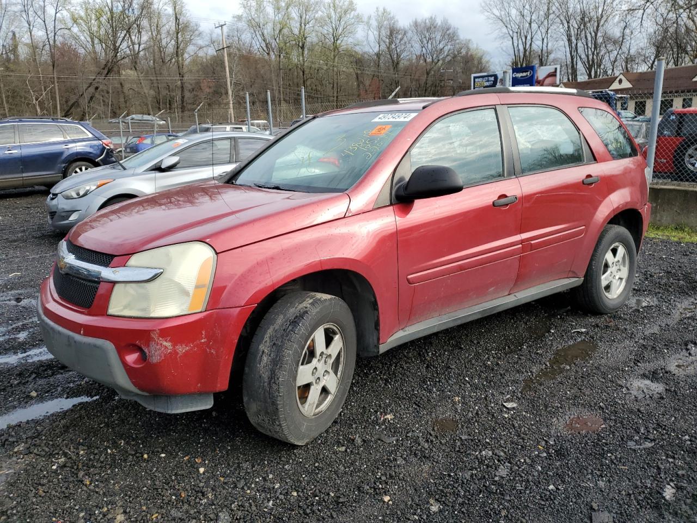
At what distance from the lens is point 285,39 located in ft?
205

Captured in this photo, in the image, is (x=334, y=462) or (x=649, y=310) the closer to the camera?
(x=334, y=462)

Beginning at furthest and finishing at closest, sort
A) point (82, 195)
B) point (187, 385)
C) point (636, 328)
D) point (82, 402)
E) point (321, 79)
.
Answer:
1. point (321, 79)
2. point (82, 195)
3. point (636, 328)
4. point (82, 402)
5. point (187, 385)

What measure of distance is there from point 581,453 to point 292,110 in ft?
82.4

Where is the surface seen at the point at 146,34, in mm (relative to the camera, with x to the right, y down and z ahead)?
(-19434, -21847, 53844)

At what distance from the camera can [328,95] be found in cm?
5488

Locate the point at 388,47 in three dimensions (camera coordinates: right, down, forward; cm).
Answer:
(538, -2880, 7512)

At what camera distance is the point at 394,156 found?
3.19 metres

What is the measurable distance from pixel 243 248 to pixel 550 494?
1.77 m

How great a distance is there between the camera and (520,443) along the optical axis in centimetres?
288

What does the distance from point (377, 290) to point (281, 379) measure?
74 cm

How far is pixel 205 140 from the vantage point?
26.0ft

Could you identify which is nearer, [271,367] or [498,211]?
[271,367]

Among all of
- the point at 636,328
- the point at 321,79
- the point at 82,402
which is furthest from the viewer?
the point at 321,79

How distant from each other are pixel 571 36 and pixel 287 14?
131 feet

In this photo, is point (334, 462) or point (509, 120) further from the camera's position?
point (509, 120)

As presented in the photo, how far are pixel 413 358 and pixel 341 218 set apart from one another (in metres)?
1.47

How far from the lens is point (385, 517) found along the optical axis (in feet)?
7.75

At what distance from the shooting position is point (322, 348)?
2848mm

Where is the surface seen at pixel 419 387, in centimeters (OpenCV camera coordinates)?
(45, 79, 352)

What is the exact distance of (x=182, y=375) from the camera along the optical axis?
2486 mm

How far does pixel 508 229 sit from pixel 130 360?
94.9 inches

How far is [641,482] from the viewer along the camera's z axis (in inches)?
100
